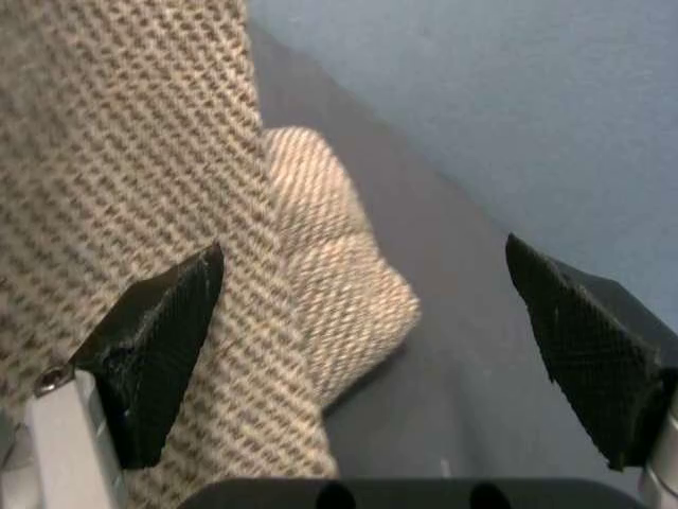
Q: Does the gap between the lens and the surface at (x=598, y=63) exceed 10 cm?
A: Yes
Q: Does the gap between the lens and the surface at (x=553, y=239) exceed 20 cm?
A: Yes
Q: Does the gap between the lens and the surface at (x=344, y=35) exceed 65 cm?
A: No
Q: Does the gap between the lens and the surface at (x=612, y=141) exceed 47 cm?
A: No
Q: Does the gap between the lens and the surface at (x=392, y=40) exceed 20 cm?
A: Yes
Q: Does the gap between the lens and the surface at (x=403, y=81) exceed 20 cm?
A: Yes
